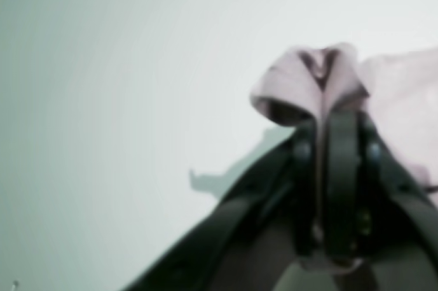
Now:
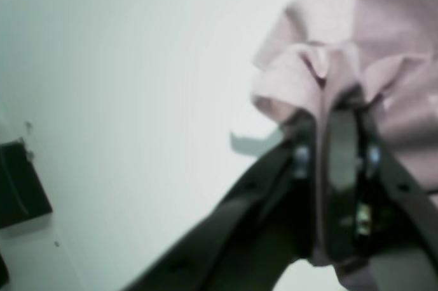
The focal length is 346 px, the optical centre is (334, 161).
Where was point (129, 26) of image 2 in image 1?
[160, 204]
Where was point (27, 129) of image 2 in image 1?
[14, 287]
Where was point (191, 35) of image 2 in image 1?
hidden
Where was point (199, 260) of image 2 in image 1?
on the gripper
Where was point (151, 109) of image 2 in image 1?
hidden
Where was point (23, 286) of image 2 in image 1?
out of view
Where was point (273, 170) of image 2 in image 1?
on the gripper
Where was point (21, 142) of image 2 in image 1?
out of view
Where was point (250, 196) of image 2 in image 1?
on the gripper
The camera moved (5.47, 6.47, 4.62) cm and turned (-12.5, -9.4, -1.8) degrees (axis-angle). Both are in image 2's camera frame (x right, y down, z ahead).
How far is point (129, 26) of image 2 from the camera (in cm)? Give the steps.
Match in image 1: (160, 204)
Lens distortion: small
Without the rotation = (160, 204) rotated by (12.5, 9.4, 1.8) degrees = (227, 123)
Disparity in x = 227 - 129 = 98 px
Pixels from centre = 227 - 334 = -107 px
Depth = (focal length × move right - pixels from centre × move ahead) / disparity = (346 × 5.47 - (-107) × 4.62) / 98 = (1892.62 - (-494.34)) / 98 = 2386.96 / 98 = 24.4 cm
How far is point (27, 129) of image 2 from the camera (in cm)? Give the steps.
Match in image 1: (14, 287)
Lens distortion: too large to triangulate
Depth ≈ 33.5 cm
